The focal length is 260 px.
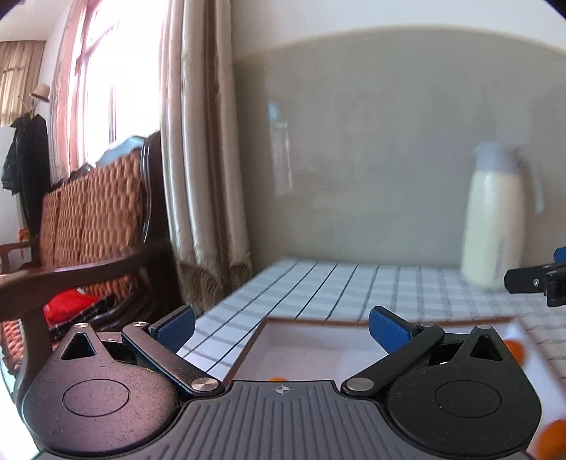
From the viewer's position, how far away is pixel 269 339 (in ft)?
1.032

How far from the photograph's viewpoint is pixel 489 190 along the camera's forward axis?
0.358m

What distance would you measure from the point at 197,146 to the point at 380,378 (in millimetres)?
615

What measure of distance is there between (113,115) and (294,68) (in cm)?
108.7

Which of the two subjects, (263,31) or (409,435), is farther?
(263,31)

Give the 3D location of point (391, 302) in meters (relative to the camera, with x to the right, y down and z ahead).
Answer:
(0.182, 0.097, 0.415)

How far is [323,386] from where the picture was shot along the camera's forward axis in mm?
61

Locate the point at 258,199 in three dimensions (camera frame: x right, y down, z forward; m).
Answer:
(-0.067, -0.121, 0.692)

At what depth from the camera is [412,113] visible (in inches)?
18.67

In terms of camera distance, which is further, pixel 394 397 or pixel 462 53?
pixel 462 53

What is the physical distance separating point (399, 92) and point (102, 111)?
1.495 meters

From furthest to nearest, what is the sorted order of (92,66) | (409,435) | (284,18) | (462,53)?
1. (92,66)
2. (284,18)
3. (462,53)
4. (409,435)

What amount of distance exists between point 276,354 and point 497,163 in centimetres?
47.7

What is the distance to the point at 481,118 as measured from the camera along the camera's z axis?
0.403 meters

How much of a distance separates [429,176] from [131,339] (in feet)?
1.912

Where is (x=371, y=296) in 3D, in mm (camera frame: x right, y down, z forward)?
(154, 90, 441)

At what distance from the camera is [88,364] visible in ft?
0.191

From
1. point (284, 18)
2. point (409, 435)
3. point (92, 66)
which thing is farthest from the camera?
point (92, 66)

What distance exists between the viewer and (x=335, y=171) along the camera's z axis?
58.6 centimetres

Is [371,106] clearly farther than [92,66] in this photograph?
No

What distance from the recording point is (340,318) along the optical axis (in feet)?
1.269

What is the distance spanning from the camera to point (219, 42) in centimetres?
51.9

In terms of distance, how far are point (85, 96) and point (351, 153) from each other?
1849 millimetres
